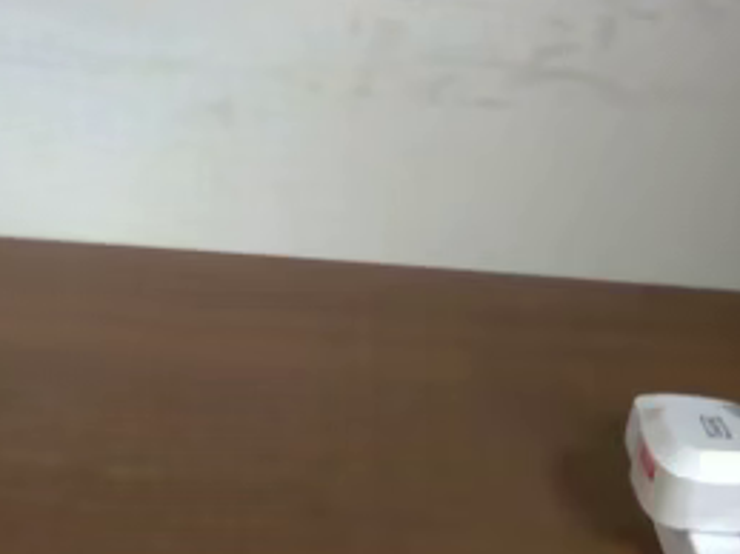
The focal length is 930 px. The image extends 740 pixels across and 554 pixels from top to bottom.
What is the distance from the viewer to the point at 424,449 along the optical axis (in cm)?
43.9

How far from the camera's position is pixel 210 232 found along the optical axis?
628mm

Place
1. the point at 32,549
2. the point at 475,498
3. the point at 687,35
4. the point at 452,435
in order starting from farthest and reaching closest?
the point at 687,35
the point at 452,435
the point at 475,498
the point at 32,549

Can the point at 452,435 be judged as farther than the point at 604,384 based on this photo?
No

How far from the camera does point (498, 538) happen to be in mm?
384

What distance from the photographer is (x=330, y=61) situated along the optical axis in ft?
1.917

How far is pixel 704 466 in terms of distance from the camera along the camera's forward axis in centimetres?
35.2

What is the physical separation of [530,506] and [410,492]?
52 mm

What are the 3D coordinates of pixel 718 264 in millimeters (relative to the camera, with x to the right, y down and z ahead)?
(228, -7, 637)

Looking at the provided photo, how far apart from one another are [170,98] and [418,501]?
12.61 inches

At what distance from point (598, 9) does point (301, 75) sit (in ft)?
0.590

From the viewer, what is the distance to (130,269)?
59.6 centimetres

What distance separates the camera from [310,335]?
53.4cm

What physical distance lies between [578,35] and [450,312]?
182 millimetres

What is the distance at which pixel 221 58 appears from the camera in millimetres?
583

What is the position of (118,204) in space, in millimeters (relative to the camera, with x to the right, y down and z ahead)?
(-171, -49, 620)

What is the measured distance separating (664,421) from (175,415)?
222 millimetres

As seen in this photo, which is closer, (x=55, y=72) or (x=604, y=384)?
(x=604, y=384)

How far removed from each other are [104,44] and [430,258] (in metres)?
0.252

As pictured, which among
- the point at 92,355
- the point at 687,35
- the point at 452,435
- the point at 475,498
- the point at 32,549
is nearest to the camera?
the point at 32,549

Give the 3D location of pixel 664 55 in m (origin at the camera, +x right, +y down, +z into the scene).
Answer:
(0.174, -0.131, 0.585)

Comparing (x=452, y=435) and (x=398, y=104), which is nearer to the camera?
(x=452, y=435)

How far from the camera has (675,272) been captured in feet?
2.100
